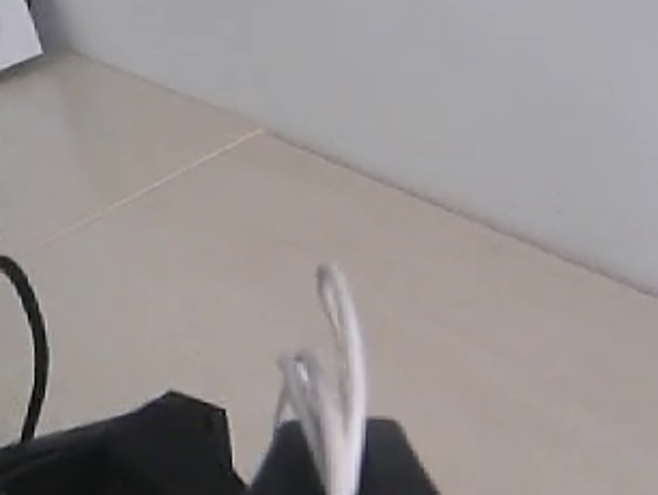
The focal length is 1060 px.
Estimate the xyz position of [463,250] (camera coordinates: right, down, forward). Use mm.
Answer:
(101, 2, 793)

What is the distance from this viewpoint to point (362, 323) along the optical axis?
739 millimetres

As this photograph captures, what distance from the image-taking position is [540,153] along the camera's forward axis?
2.397 feet

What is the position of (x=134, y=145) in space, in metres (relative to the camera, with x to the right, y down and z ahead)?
(-0.195, -0.102, 1.058)

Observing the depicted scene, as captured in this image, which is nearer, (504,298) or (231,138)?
(504,298)

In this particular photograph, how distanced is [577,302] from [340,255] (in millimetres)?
190

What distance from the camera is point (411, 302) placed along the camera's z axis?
2.461ft

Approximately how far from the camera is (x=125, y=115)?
44.42 inches

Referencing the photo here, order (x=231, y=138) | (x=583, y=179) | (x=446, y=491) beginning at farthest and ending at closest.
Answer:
(x=231, y=138) → (x=583, y=179) → (x=446, y=491)

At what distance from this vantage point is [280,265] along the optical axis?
0.821 m

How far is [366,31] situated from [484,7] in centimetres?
14.1

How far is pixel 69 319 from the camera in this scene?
812 mm

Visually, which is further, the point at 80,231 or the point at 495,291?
the point at 80,231

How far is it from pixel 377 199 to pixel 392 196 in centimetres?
1.3

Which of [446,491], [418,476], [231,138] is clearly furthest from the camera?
[231,138]

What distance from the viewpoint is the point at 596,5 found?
0.623 meters

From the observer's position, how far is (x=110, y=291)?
833 millimetres

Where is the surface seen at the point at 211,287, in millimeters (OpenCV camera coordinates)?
(-90, 30, 812)

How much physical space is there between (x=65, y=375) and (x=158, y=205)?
0.233m

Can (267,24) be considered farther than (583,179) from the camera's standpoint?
Yes

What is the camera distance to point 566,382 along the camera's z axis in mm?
651

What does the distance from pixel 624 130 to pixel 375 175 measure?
11.72 inches

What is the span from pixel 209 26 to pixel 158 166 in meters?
0.146
